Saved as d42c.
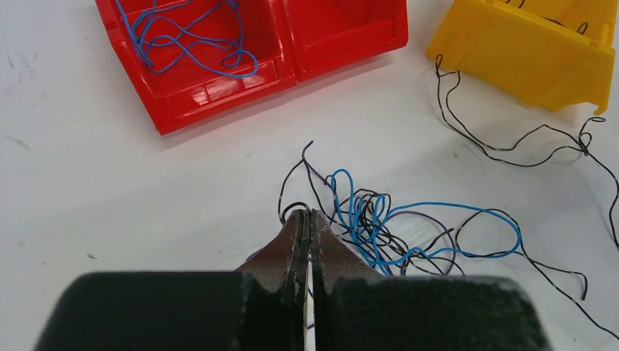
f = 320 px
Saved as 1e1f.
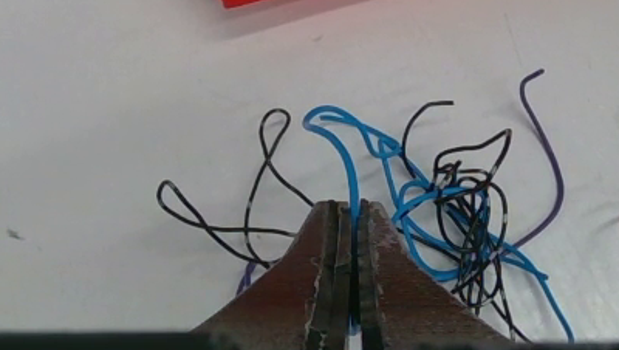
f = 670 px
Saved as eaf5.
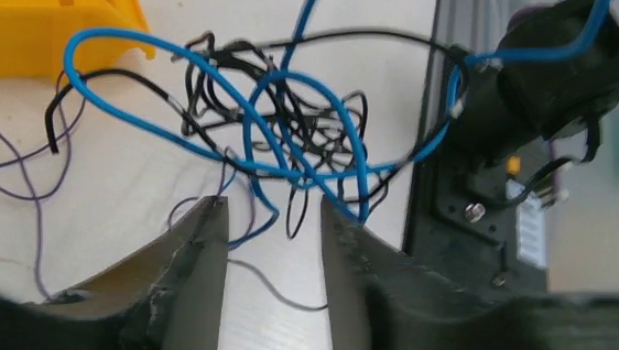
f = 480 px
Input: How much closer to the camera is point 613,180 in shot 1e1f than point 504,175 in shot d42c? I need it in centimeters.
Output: 4.3 cm
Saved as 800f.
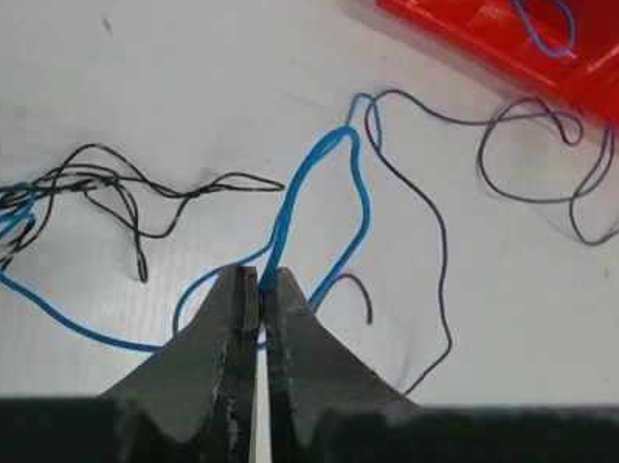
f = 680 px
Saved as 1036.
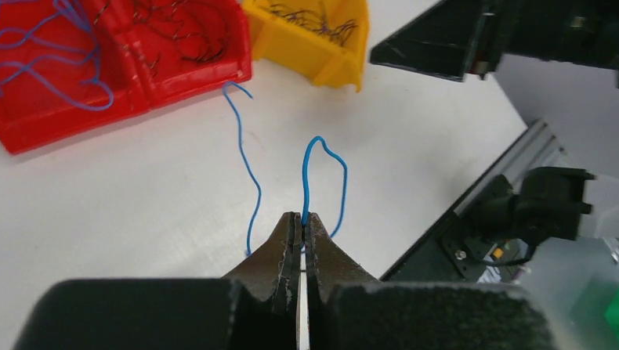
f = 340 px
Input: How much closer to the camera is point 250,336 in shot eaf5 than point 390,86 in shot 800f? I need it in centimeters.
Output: 4.9 cm
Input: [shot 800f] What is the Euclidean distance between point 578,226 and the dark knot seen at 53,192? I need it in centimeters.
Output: ~28.5 cm
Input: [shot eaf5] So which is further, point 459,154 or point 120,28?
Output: point 459,154
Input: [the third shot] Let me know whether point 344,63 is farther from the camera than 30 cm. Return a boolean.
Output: true
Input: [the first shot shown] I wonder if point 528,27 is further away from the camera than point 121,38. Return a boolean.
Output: true
